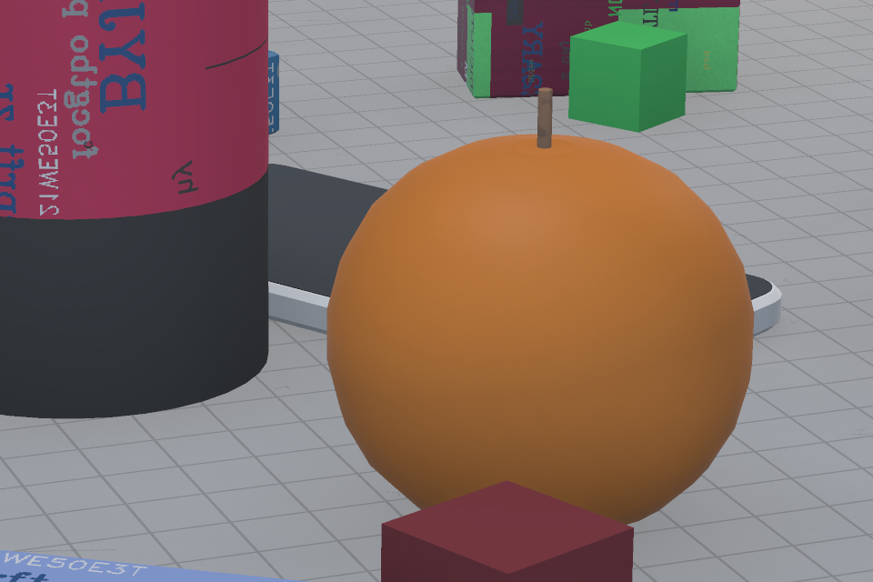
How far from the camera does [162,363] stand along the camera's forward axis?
0.695 m

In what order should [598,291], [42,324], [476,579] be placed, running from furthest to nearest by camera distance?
1. [42,324]
2. [598,291]
3. [476,579]

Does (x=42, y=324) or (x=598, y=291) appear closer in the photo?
(x=598, y=291)

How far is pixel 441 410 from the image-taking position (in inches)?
23.79

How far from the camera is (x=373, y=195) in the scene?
2.654 ft

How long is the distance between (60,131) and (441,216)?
0.321 ft

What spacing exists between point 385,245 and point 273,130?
0.904 feet

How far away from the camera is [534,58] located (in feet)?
3.019

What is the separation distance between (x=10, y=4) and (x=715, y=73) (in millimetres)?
301

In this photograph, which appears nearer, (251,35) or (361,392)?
(361,392)

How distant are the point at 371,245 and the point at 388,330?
0.059ft

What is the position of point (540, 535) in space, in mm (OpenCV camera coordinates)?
(16, 38, 563)

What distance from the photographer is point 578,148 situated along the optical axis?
624 millimetres

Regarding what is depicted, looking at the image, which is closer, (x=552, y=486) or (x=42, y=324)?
(x=552, y=486)

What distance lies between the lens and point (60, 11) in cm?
66.8

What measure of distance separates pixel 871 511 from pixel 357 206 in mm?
187

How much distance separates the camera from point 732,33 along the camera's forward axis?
3.037 ft

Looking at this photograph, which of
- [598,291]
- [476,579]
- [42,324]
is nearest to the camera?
[476,579]

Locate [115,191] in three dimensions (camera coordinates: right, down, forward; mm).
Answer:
(-60, -19, 680)

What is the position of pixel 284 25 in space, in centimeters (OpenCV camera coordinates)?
(-4.2, -7.3, 99.4)

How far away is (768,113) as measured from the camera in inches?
35.90

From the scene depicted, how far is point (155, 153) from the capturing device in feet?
2.234

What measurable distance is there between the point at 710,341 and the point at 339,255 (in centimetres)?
17.1
